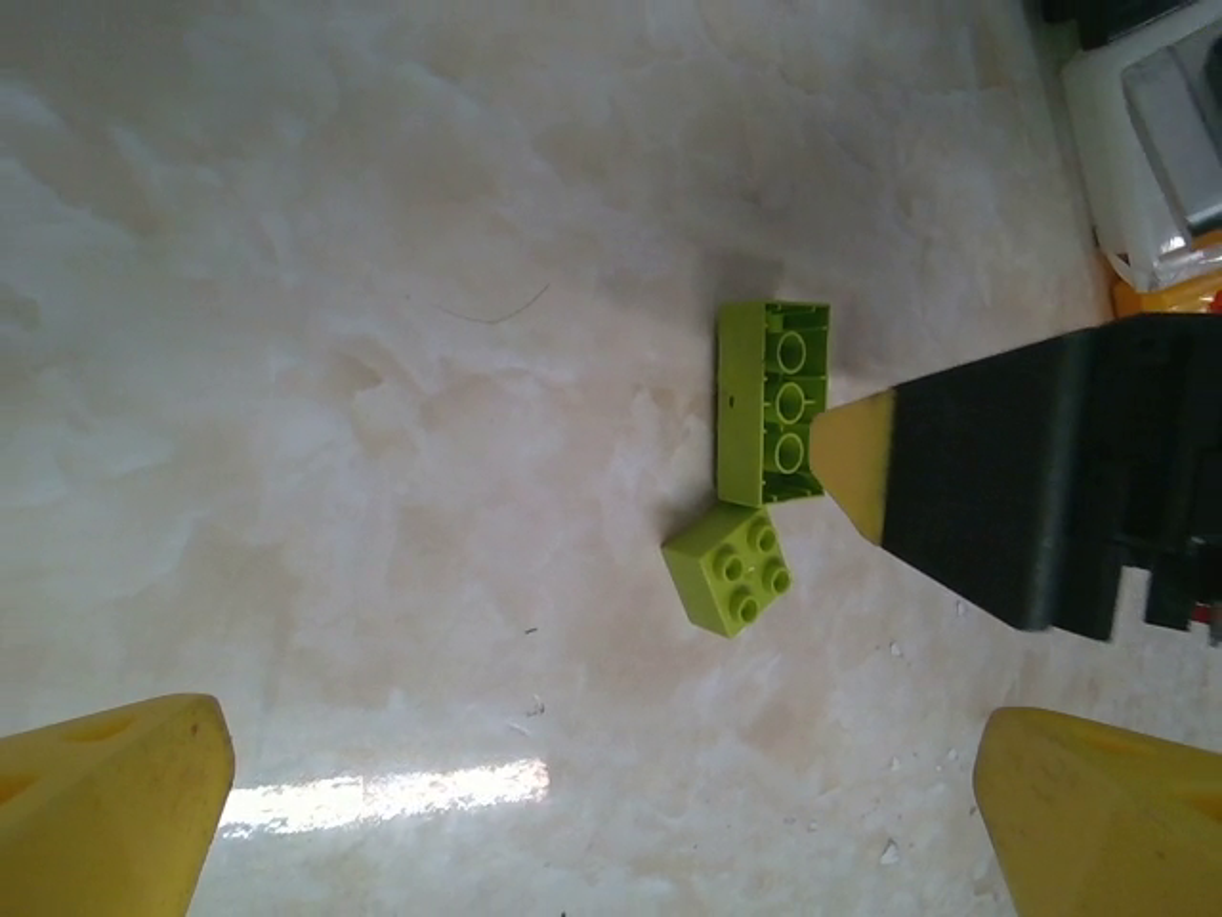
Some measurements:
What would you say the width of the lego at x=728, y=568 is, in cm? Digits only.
3.5
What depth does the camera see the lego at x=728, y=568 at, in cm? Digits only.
23.4
